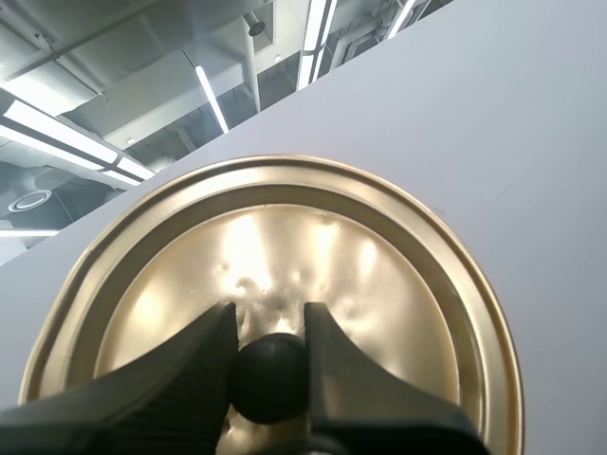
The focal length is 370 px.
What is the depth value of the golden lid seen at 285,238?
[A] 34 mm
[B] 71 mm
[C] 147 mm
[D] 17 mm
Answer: [C] 147 mm
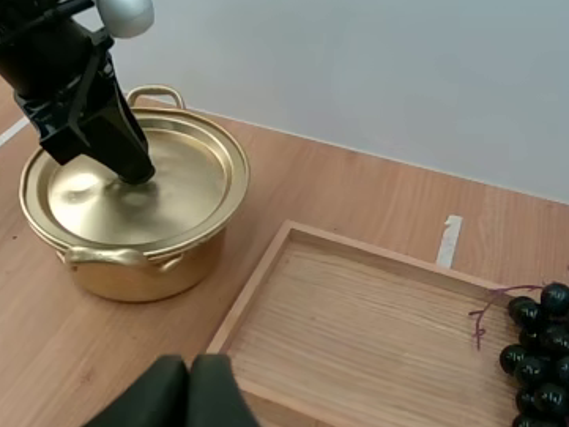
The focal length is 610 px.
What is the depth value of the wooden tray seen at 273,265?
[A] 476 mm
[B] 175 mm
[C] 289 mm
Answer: [A] 476 mm
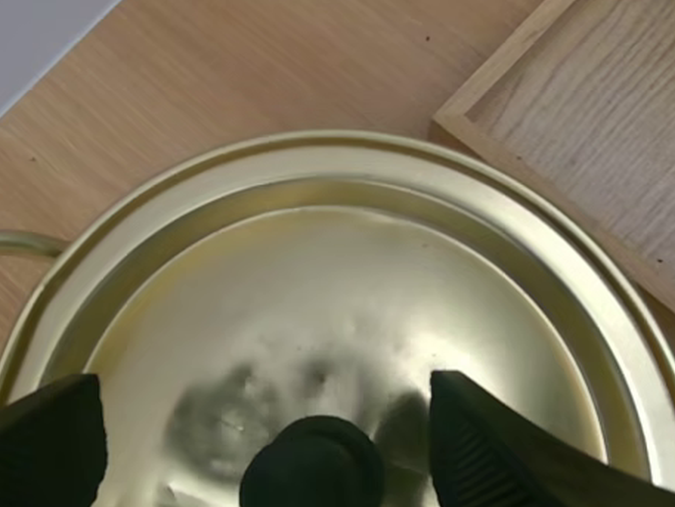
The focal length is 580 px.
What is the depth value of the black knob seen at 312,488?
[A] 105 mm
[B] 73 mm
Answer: [A] 105 mm
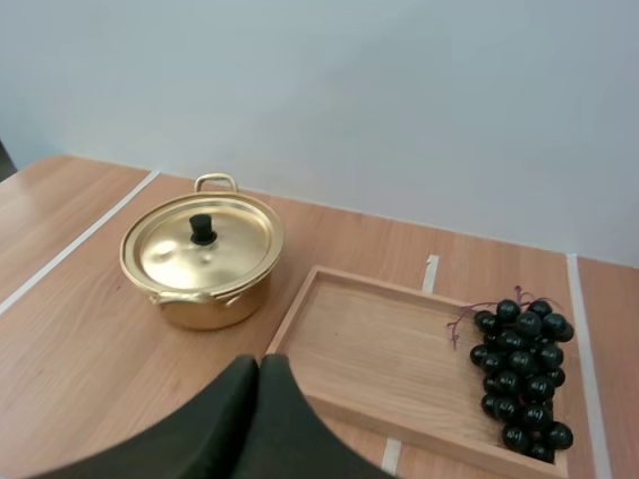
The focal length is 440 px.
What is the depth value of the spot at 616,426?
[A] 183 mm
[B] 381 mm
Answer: [B] 381 mm
